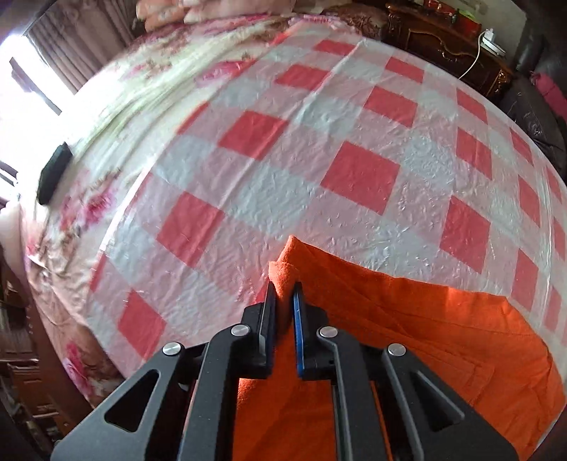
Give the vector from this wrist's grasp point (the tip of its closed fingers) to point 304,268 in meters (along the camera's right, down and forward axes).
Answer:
(0.012, -0.016, 0.014)

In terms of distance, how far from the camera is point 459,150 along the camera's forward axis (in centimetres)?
17.0

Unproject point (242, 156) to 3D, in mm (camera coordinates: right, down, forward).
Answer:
(-41, -76, 194)

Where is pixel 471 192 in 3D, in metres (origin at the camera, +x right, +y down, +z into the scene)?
(0.187, -0.044, 0.157)

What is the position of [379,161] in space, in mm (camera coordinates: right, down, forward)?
(84, -67, 176)

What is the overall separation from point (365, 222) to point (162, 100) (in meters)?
0.600

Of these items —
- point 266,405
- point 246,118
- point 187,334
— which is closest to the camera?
point 266,405

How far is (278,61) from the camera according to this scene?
0.782 feet

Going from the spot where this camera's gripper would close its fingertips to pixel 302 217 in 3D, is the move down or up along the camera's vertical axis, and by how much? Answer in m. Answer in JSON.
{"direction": "up", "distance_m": 0.051}

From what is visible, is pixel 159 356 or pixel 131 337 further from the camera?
pixel 131 337

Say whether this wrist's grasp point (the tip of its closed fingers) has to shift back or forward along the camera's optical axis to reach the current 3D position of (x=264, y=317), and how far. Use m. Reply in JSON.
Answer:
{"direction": "back", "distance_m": 0.038}

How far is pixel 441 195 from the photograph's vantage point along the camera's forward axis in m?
0.161

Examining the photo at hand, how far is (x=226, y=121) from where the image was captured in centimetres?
21.2

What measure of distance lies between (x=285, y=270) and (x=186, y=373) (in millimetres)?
81

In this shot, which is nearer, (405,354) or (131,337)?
(405,354)

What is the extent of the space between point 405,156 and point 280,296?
0.554ft

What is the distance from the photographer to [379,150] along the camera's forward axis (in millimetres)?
179

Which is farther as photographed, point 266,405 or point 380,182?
point 380,182

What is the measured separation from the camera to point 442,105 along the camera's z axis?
18.9 centimetres

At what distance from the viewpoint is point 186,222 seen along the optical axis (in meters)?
0.183

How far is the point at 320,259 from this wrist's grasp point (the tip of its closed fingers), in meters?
0.036

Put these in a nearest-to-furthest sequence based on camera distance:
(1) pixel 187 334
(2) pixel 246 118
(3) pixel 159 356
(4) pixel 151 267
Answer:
(3) pixel 159 356 → (1) pixel 187 334 → (4) pixel 151 267 → (2) pixel 246 118

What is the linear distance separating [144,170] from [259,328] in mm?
231

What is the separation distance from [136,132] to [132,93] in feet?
0.958

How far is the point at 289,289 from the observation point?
12.2 cm

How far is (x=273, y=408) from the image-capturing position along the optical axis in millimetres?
117

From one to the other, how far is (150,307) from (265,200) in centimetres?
14.5
